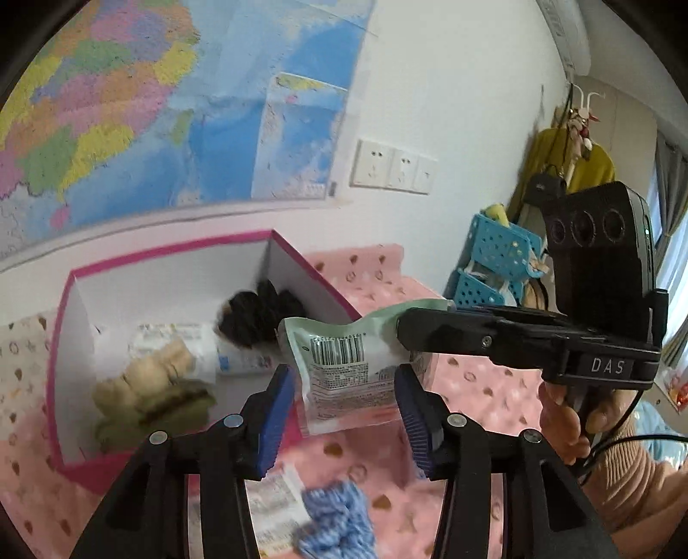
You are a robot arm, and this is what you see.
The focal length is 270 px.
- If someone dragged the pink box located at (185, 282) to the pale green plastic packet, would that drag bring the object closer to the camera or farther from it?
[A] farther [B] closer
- [B] closer
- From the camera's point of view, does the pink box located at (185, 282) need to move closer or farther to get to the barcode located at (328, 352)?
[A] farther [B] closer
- [B] closer
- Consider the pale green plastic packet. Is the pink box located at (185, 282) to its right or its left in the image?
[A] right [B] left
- [B] left
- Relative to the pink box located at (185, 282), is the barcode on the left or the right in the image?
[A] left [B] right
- [B] right
